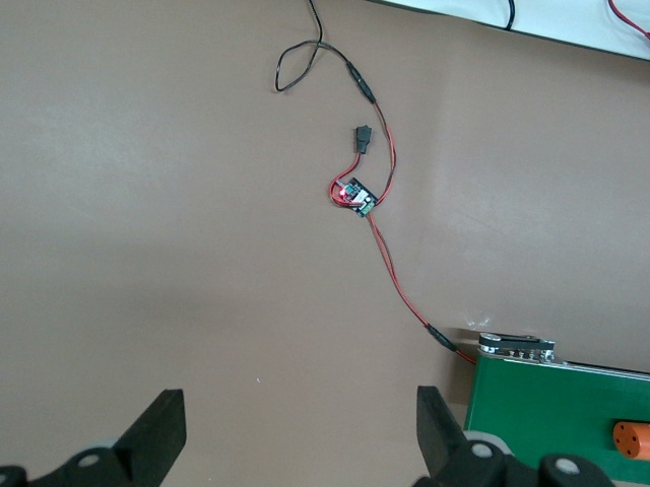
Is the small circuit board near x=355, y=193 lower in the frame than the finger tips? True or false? False.
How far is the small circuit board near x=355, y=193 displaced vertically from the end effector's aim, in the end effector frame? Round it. Nudge it 11 cm up.
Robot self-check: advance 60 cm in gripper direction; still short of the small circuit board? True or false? false
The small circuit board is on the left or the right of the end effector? Right for the small circuit board.
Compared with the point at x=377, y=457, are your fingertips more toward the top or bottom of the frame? The fingertips are closer to the top edge than the point at x=377, y=457.
